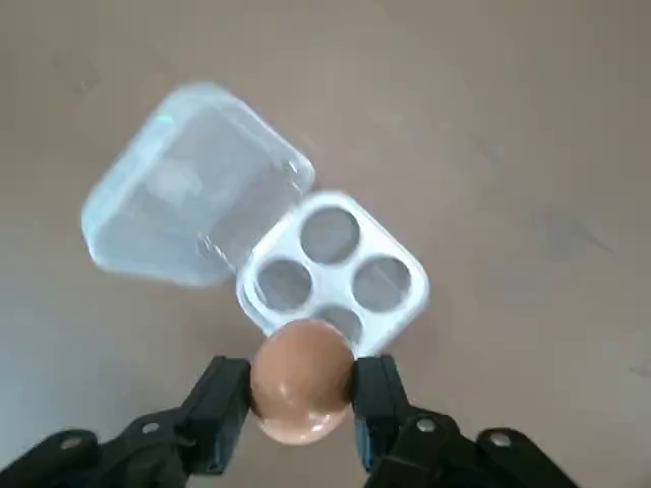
true width of the egg = 3 cm.
